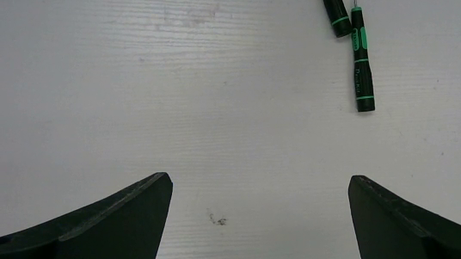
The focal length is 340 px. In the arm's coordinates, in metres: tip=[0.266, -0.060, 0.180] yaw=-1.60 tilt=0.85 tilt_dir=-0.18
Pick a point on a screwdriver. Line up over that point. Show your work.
Screwdriver: pixel (362, 69)
Going straight down, the gripper lands at: (237, 154)
Gap right in the picture ≈ 0.115 m
Gap up in the picture ≈ 0.078 m
Picture right, in the arm's axes = (cos(yaw), sin(yaw)) = (cos(-1.60), sin(-1.60)) = (-0.029, -1.000)
Picture up, in the arm's axes = (-sin(yaw), cos(yaw)) = (1.000, -0.029)
Move = gap right × picture right + gap up × picture up = 0.115 × (-0.029, -1.000) + 0.078 × (1.000, -0.029) = (0.075, -0.117) m
Target = tip + move = (0.266, -0.060) + (0.075, -0.117) = (0.341, -0.177) m
Distance to move = √(0.075² + (-0.117)²) = 0.139 m
Lined up before moving (within 0.02 m)? 0.139 ≥ 0.02, so no
